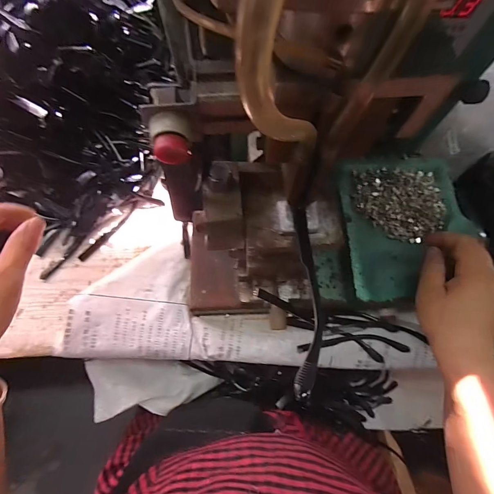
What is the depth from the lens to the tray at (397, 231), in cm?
39.7
